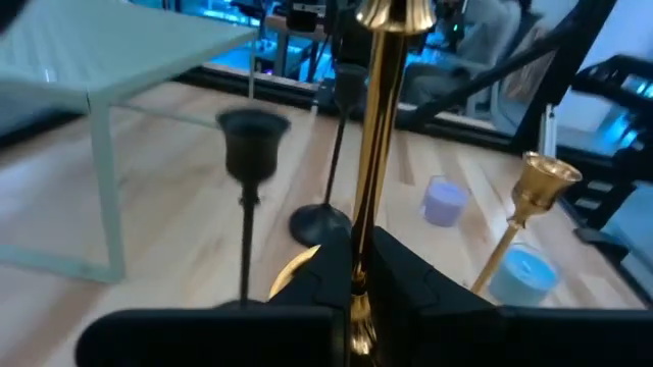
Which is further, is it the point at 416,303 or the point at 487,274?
the point at 487,274

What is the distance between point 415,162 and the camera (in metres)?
0.55

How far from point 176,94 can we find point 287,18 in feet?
0.97

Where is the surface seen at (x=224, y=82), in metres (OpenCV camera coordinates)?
(-0.214, -0.217, 0.679)

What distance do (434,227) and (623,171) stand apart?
0.51 meters

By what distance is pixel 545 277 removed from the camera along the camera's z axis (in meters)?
0.30

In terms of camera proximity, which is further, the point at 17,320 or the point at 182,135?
the point at 182,135

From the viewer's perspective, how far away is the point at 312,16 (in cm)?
41.8

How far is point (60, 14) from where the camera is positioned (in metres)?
0.33

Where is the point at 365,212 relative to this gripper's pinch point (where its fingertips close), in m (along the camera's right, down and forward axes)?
(0.000, -0.012, -0.023)

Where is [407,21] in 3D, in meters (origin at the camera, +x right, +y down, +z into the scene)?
(0.015, -0.032, 0.064)

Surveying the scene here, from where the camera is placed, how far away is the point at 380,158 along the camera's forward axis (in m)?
0.08

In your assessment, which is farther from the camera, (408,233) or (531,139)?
(531,139)

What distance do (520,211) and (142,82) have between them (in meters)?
0.27

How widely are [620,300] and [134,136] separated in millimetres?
624

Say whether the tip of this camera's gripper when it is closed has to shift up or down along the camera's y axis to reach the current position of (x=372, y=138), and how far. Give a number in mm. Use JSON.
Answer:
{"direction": "up", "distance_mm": 30}

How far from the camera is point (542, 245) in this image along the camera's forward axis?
40.9 centimetres

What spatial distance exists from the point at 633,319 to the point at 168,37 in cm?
38.6

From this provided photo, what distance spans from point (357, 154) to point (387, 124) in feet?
1.52

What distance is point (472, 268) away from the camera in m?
0.35

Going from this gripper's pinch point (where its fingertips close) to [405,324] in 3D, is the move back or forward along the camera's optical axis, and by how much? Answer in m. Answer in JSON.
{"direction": "back", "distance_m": 0.046}

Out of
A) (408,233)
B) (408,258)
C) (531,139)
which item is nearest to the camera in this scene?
(408,258)

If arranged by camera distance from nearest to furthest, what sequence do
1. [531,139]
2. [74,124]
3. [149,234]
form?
[149,234] < [74,124] < [531,139]

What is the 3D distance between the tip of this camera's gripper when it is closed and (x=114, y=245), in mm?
217

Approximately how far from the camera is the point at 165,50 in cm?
28.5

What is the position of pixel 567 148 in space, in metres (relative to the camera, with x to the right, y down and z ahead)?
(0.497, -0.081, 0.681)

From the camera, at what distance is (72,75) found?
19.9 cm
